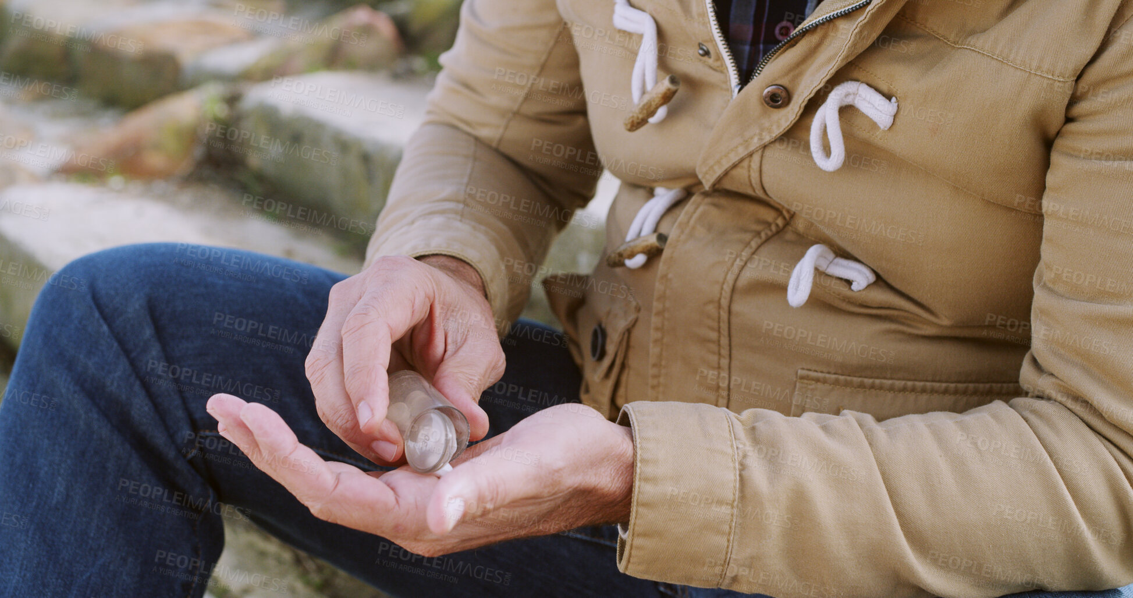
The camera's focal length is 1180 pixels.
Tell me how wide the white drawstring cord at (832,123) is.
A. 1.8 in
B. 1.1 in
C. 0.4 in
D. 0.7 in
A

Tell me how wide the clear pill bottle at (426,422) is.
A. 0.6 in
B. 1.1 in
B

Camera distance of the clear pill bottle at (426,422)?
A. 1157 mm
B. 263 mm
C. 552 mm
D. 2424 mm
C

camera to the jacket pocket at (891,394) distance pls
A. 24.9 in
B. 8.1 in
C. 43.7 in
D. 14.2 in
A

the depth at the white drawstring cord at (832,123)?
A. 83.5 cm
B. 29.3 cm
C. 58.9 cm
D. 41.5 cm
C

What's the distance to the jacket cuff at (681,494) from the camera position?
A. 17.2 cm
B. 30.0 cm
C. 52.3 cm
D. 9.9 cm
C

